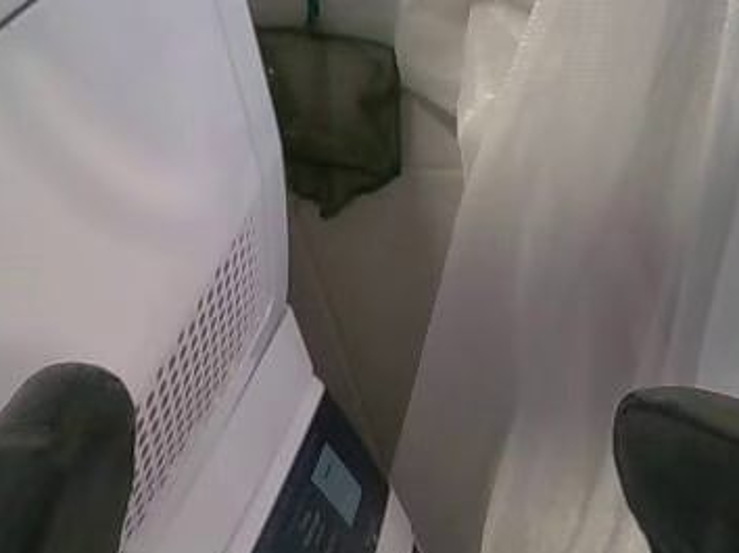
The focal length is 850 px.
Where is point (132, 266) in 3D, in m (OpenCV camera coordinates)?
(-0.073, -0.003, 0.256)

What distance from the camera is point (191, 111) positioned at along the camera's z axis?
0.281 metres

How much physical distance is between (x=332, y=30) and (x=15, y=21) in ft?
0.896

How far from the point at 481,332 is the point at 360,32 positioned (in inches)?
6.64

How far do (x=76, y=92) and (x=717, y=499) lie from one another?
0.630 ft

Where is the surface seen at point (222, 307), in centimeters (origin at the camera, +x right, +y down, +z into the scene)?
(-5.7, 1.2, 32.7)

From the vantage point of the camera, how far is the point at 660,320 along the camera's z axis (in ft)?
1.229

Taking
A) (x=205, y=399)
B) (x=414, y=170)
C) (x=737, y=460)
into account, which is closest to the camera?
(x=737, y=460)

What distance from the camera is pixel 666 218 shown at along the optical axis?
352 millimetres

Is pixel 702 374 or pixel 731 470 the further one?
pixel 702 374

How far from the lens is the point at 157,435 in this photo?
0.290 m

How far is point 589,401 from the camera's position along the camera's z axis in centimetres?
41.5

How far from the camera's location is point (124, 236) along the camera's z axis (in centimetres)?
25.0

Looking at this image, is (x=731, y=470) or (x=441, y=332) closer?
(x=731, y=470)

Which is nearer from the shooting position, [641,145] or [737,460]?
[737,460]

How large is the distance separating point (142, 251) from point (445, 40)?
0.704 ft

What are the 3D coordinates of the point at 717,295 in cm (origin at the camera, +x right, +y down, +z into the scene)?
(13.8, 0.8, 34.9)

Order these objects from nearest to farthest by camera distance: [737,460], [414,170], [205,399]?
1. [737,460]
2. [205,399]
3. [414,170]

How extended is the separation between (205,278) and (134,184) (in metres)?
0.065

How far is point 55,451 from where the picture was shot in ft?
0.231

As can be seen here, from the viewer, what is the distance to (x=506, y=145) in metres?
0.383

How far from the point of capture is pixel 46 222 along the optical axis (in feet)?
0.698
